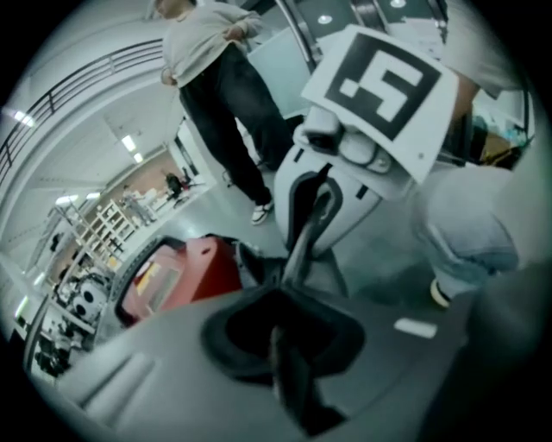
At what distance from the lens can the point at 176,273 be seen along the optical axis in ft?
0.424

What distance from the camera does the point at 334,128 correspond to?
0.228 feet

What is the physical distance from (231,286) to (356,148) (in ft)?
0.561

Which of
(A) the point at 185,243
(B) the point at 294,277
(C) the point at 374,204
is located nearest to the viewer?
(C) the point at 374,204

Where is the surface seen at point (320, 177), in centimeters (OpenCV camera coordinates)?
(4.1, -4.2, 11.7)

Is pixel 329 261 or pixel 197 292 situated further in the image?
pixel 329 261

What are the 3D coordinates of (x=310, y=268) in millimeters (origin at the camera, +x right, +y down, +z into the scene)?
(34, 49, 130)

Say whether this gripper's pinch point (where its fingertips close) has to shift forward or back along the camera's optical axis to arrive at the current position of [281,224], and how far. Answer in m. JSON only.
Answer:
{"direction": "forward", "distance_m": 0.036}

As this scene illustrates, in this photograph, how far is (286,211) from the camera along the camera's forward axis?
13.8cm

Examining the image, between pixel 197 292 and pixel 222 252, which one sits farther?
pixel 222 252

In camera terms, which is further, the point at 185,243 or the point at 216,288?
the point at 185,243

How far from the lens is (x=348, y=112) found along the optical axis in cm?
6.2

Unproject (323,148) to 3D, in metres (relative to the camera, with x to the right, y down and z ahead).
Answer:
(0.036, -0.058, 0.092)

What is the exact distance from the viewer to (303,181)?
0.121 metres

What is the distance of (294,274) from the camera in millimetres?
124

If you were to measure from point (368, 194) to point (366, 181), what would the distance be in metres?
0.011

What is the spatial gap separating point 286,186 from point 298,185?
1.3 centimetres

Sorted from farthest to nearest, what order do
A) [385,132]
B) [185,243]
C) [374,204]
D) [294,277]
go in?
[185,243] > [294,277] > [374,204] > [385,132]

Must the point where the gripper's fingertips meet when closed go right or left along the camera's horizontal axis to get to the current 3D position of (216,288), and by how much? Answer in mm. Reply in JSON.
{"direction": "left", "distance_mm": 69}

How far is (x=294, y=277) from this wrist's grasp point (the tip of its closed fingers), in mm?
17

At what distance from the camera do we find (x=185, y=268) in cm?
12.9

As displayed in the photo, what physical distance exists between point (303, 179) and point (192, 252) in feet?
0.528

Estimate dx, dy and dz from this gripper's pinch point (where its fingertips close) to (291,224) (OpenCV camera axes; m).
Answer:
(0.007, -0.049, 0.028)

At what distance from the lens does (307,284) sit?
0.123m

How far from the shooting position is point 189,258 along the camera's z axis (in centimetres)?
14.1

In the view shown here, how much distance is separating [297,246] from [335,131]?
4.06 inches

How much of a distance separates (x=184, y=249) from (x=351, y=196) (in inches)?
8.76
